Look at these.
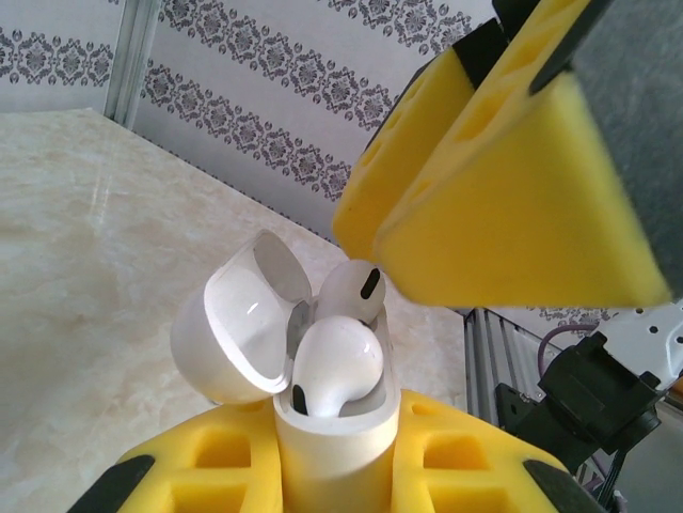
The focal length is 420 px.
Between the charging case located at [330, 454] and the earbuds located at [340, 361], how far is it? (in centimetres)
1.4 cm
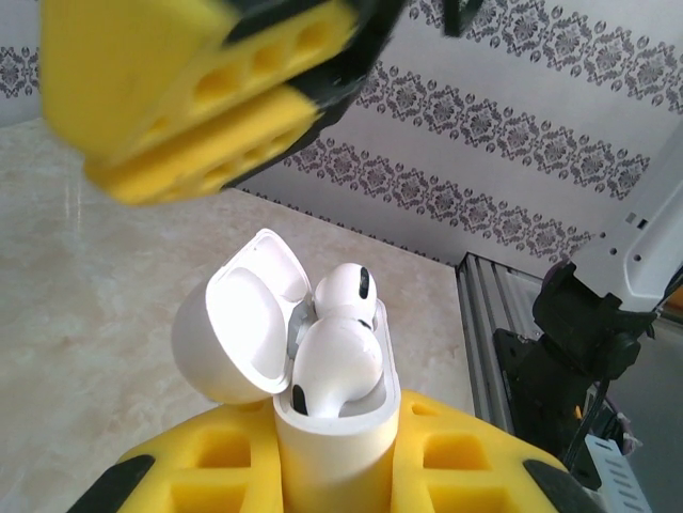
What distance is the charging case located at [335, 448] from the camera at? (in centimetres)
6.2 cm
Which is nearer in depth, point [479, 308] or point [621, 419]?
point [621, 419]
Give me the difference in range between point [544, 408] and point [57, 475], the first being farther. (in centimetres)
16.5 cm
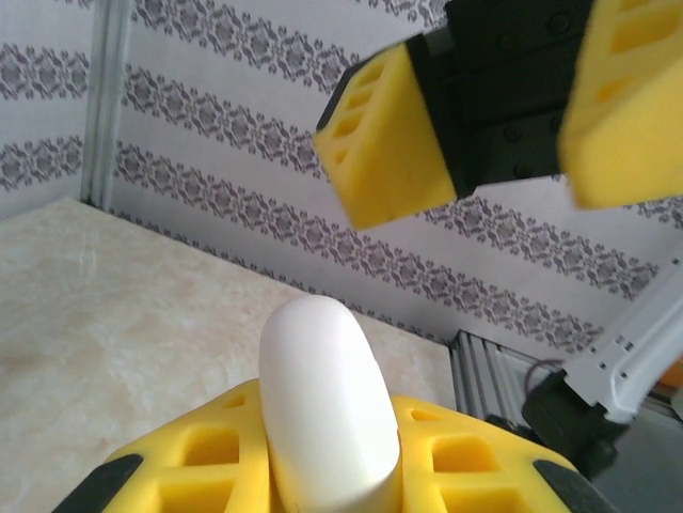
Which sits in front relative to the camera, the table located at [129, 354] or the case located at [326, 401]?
the case
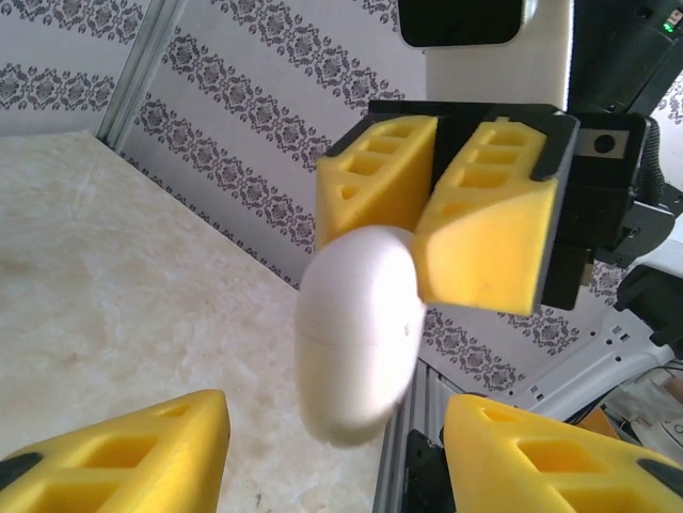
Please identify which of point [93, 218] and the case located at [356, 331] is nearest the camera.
the case located at [356, 331]
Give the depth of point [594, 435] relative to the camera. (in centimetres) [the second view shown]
43.6 cm
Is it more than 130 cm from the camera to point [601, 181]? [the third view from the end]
no
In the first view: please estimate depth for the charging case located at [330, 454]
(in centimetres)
6.3 cm
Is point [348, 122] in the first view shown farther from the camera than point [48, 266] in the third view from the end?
yes
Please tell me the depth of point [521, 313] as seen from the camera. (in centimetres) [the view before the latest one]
74.3 cm
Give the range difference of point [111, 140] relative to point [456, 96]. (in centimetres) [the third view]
59.0 cm
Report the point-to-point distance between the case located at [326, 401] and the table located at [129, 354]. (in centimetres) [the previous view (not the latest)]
47.2 cm
